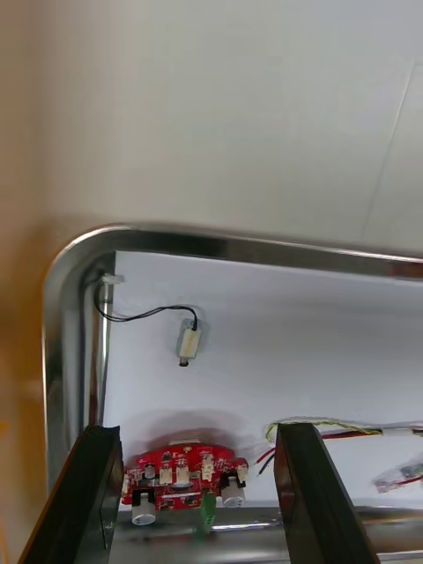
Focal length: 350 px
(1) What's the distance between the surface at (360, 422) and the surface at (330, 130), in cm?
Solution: 20.7 cm
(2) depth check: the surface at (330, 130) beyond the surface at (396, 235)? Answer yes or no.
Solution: no
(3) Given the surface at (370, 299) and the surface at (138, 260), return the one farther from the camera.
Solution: the surface at (370, 299)
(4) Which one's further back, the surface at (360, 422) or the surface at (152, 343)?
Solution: the surface at (360, 422)
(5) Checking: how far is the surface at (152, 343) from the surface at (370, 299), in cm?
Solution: 13.7 cm
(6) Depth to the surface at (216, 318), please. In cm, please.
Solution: 20.5 cm
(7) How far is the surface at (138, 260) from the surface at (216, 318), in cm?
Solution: 5.8 cm
